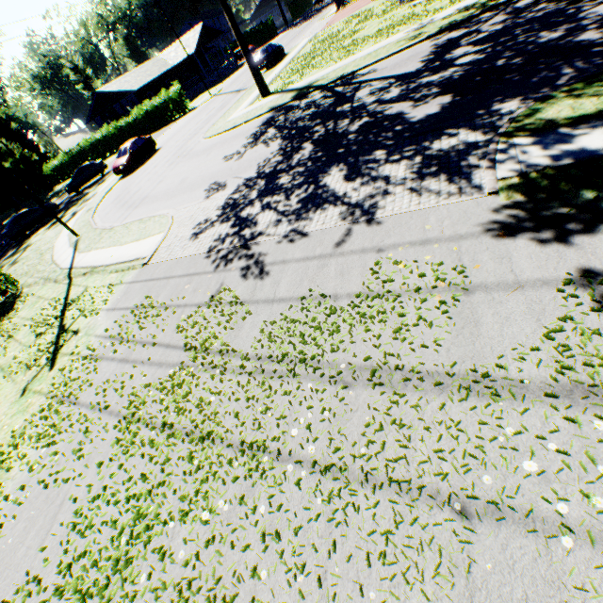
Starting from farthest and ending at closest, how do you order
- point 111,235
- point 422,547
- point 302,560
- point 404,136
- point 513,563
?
point 111,235, point 404,136, point 302,560, point 422,547, point 513,563

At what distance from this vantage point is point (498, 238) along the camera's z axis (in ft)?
15.2

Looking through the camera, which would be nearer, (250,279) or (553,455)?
(553,455)

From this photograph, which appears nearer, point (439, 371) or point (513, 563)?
point (513, 563)

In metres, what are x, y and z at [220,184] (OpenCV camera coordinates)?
(-3.37, -4.86, 12.48)

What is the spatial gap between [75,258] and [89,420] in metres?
11.7

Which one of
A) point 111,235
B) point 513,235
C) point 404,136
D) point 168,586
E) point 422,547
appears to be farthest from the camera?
point 111,235

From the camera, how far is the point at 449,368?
3695 mm

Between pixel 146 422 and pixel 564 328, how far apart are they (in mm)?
6325

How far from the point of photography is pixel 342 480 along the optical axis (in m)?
3.41

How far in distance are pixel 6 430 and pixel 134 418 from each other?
14.7 feet

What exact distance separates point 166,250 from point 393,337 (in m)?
8.73

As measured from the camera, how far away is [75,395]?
6.92 meters

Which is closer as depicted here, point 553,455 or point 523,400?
point 553,455

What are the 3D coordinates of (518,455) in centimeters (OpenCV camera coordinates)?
(208, 148, 289)

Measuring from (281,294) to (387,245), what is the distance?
7.39 ft

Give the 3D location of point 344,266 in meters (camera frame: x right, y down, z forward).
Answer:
(0.82, -0.68, 5.79)

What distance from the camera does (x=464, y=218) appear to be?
5.24 m

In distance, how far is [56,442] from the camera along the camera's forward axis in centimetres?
604

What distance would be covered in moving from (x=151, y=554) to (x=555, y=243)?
22.1 feet

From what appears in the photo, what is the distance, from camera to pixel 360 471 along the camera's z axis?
3.39m

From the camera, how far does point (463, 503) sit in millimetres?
2844

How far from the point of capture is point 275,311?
228 inches
